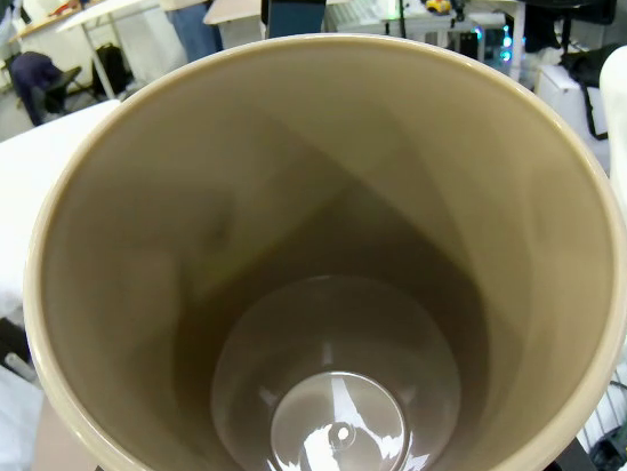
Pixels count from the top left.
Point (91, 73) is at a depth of 3.2 meters.
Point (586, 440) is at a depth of 0.4 meters.
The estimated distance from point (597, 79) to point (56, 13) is 4.4 meters.
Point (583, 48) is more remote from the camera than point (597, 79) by 0.4 meters.
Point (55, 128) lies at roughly 1.0 meters from the camera.
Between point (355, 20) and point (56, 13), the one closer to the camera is point (355, 20).
